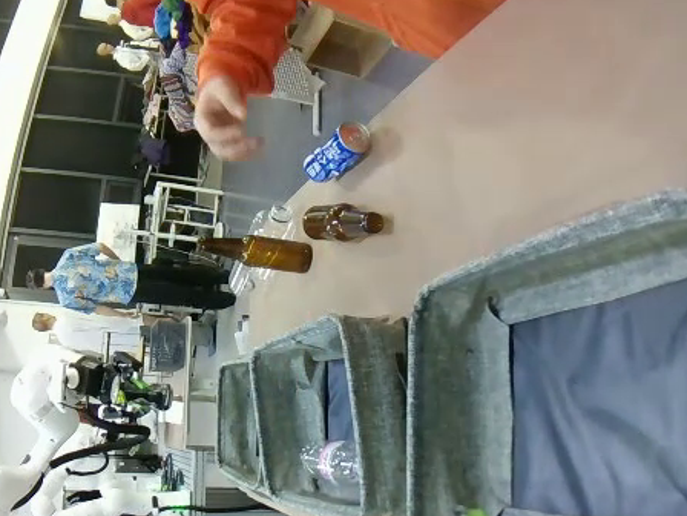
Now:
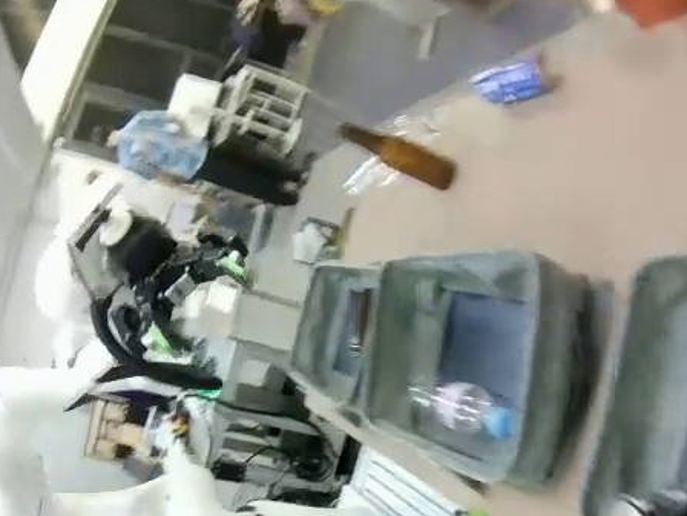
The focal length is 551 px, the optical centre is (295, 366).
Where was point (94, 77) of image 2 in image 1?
[19, 223]
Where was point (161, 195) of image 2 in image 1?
[103, 326]
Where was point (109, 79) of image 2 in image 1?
[34, 221]
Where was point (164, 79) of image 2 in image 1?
[86, 210]
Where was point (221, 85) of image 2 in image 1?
[140, 206]
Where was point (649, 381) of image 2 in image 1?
[464, 397]
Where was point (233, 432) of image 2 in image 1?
out of view
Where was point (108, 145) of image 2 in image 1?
[45, 286]
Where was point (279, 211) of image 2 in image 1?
[220, 314]
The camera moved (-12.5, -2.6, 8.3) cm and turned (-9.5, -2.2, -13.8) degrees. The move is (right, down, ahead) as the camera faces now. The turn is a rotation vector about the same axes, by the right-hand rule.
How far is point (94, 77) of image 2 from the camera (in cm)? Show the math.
Same point in image 1: (19, 223)
Lens distortion: too large to triangulate
Depth by eye ~ 505.2 cm
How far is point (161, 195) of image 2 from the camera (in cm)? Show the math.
Same point in image 1: (103, 326)
Lens distortion: too large to triangulate
Depth by eye ~ 456.0 cm
